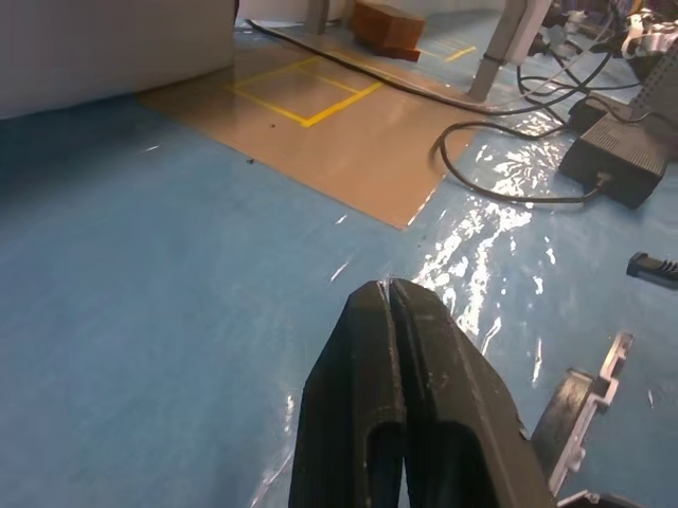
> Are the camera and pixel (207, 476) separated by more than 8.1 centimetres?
yes
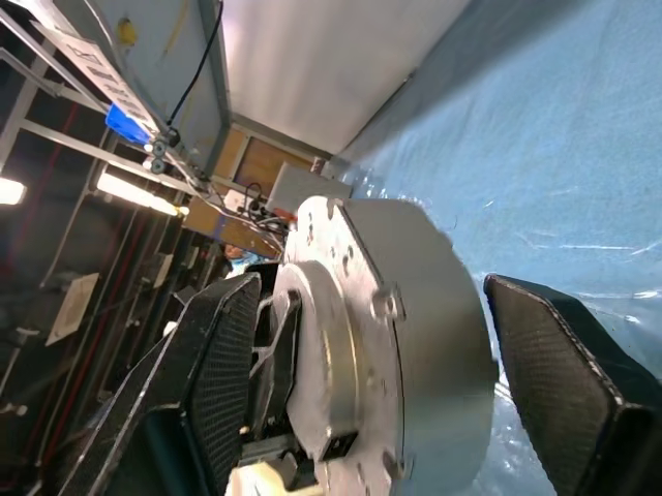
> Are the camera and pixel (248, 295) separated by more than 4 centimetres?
yes
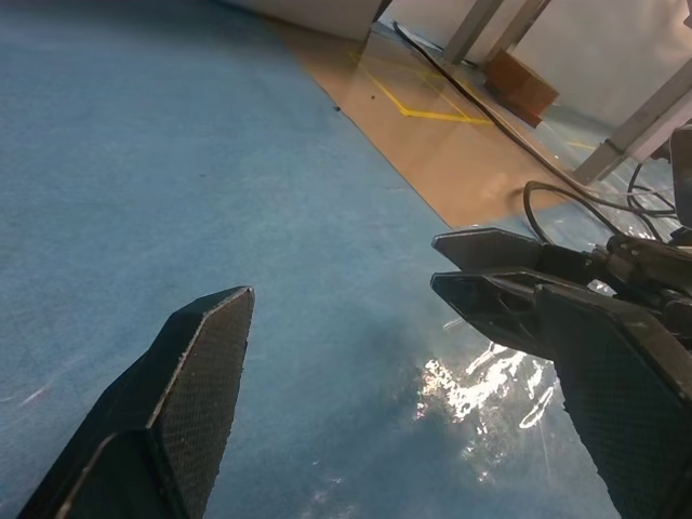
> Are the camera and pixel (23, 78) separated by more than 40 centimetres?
no
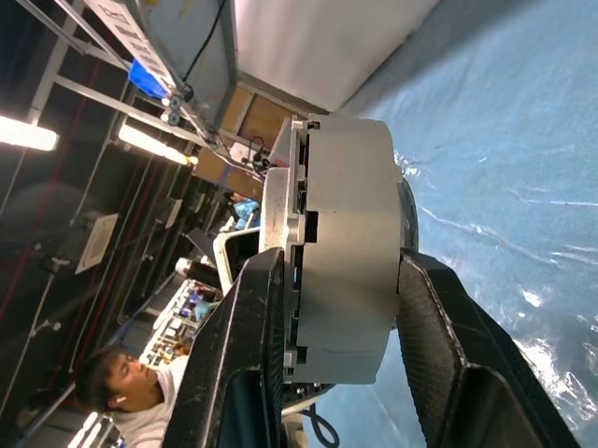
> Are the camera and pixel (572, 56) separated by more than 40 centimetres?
no
